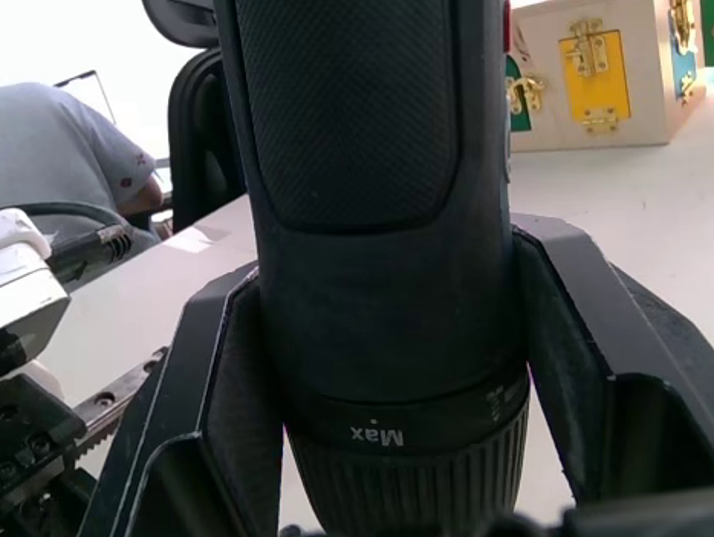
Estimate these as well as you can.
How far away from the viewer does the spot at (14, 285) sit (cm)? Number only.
12.3
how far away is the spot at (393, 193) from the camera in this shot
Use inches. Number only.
2.7
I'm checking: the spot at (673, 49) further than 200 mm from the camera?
Yep
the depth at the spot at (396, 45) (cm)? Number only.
6.2
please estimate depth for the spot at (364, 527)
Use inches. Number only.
3.6
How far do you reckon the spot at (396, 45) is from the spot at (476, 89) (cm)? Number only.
1.1
